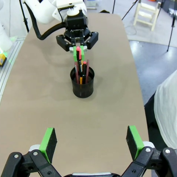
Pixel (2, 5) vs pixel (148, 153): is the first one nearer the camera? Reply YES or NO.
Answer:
NO
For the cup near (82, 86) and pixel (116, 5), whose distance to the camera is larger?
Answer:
It would be pixel (116, 5).
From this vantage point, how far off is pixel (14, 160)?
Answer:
Roughly 8.9 centimetres.
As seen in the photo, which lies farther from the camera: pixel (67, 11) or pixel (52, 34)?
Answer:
Probably pixel (52, 34).
